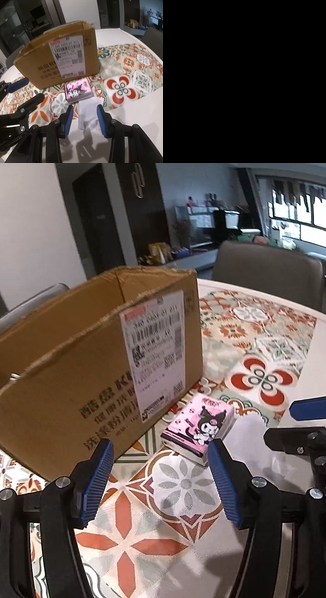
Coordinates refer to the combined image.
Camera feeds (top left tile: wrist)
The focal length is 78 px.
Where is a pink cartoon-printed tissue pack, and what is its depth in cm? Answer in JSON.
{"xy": [78, 92], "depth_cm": 19.1}
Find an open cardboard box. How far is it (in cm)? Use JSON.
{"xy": [63, 55], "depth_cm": 16.5}
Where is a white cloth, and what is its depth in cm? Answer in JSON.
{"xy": [88, 116], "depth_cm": 18.3}
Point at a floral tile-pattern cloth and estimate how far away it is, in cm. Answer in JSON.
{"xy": [140, 70], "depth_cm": 22.7}
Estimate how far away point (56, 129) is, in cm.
6.7
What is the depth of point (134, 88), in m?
0.199
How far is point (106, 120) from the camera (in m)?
0.081
